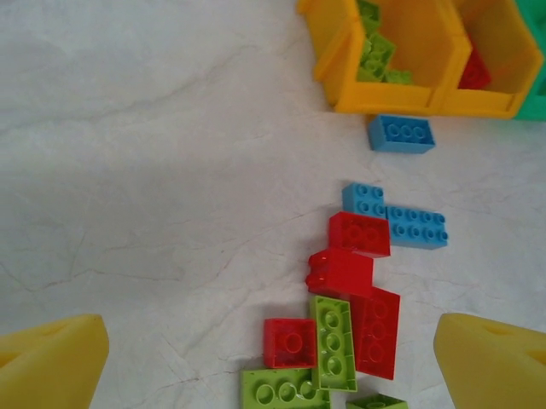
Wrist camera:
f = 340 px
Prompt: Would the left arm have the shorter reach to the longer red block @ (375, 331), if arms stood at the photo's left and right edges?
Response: no

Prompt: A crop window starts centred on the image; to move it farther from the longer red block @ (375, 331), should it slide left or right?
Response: left

